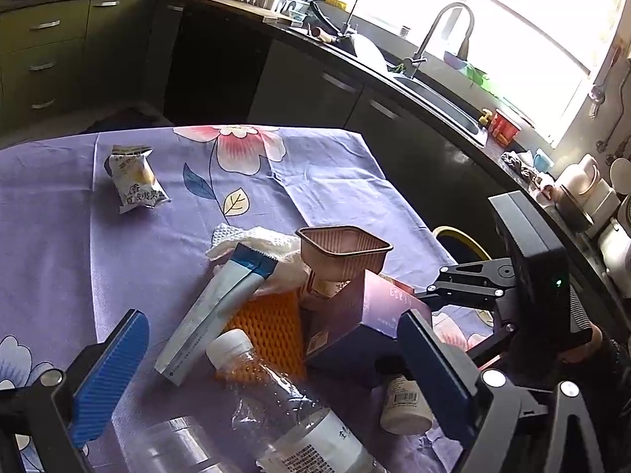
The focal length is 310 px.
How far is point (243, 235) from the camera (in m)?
0.266
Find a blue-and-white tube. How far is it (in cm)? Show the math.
Pixel: (214, 306)
Opposite edges: (197, 300), (226, 323)
Size in pixels = sqrt((226 - 197)^2 + (323 - 300)^2) = 37 px
Real size ≈ 2.7 cm
Distance from the camera = focal length * real size / size in pixels = 310 * 2.7 / 37 = 22.6 cm
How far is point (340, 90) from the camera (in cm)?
92.1
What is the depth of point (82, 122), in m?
1.489
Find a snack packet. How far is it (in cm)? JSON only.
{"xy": [135, 177], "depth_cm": 29.0}
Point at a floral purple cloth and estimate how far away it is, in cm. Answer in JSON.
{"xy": [21, 251], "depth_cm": 22.0}
